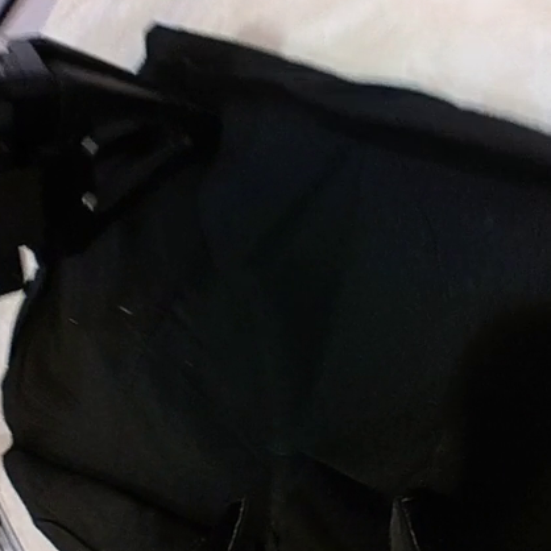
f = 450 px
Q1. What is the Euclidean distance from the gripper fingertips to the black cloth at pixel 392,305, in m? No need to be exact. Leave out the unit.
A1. 0.07

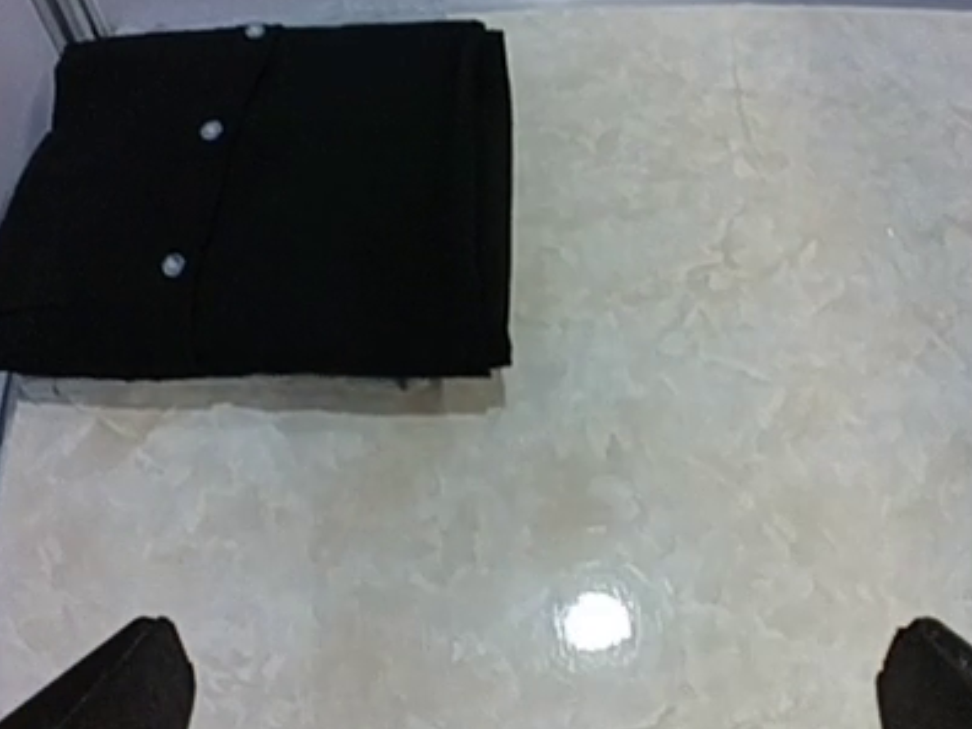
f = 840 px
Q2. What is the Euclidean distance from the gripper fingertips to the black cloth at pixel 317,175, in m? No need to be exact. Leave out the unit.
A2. 0.34

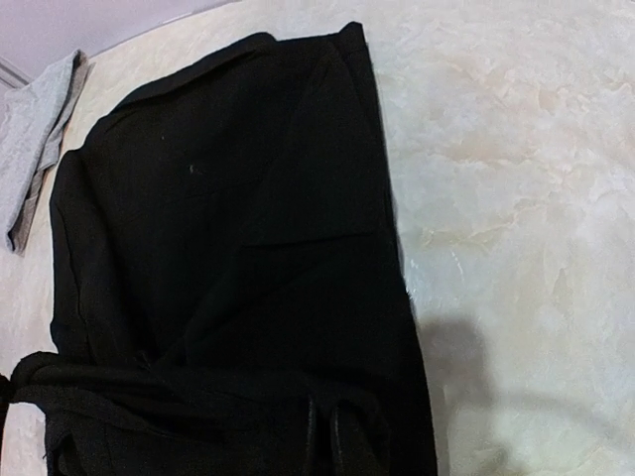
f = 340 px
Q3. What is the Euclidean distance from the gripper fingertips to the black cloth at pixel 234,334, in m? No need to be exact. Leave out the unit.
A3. 0.08

